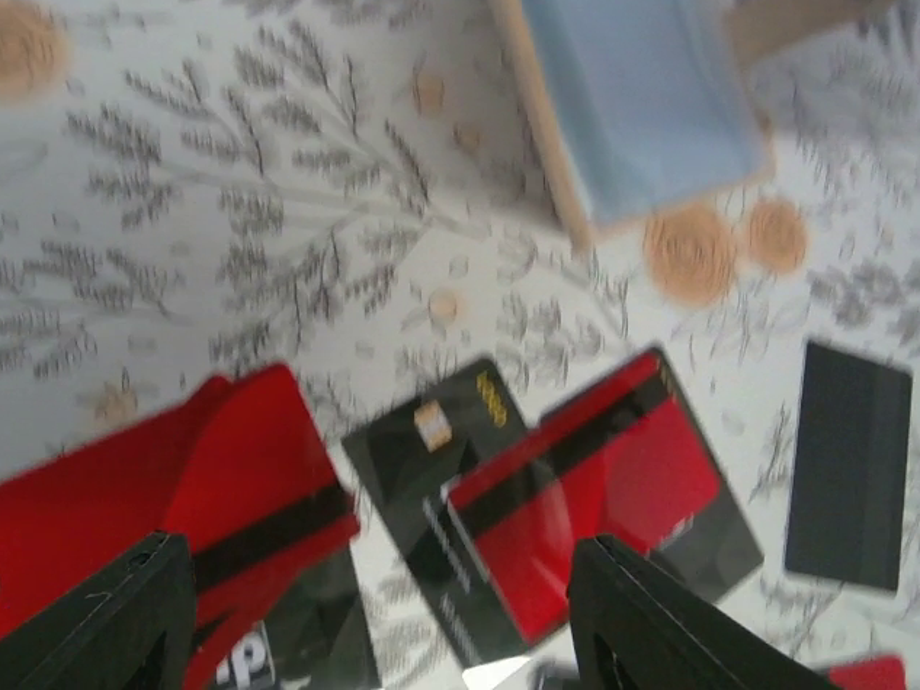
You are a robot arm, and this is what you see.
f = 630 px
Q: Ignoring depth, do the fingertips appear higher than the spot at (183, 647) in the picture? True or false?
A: True
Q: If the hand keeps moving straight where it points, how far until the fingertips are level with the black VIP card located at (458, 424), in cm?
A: About 8.8cm
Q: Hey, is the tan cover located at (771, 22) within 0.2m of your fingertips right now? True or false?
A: False
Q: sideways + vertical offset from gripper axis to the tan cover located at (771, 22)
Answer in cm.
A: Right: 14.8cm, up: 8.1cm
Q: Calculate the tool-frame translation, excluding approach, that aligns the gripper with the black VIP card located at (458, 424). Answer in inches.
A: Right: 0.9in, down: 1.2in
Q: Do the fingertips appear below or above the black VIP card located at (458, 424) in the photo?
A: Below
